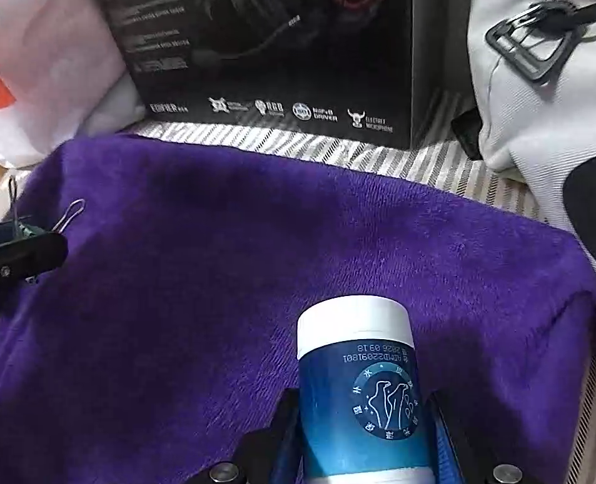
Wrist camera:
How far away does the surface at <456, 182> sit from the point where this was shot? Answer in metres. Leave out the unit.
0.188

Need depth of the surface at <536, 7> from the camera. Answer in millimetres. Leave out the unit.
106

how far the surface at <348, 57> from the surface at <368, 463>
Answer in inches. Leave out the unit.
6.9

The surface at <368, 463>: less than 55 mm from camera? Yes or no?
No

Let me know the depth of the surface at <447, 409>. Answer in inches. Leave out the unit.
3.5

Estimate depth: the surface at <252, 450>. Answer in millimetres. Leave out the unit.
81

